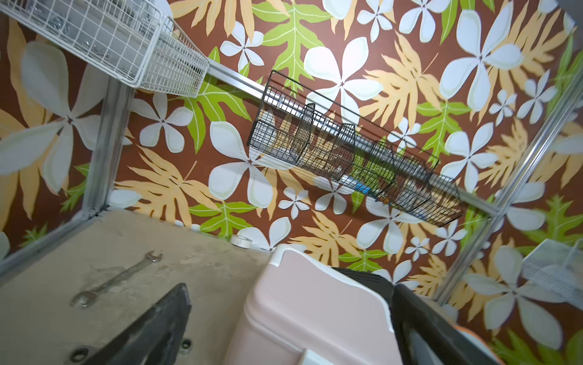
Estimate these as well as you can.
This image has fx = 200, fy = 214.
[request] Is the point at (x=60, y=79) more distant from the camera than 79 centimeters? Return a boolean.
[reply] False
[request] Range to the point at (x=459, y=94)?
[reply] 60.9 centimeters
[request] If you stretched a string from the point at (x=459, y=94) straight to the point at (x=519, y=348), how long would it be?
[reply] 73.0 centimeters
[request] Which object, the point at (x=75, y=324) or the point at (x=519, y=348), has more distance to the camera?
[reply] The point at (x=519, y=348)
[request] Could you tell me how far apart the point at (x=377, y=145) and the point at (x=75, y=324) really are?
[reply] 68.5 centimeters
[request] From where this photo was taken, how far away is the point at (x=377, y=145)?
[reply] 58.9 centimeters
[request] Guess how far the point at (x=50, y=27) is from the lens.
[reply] 20.0 centimeters
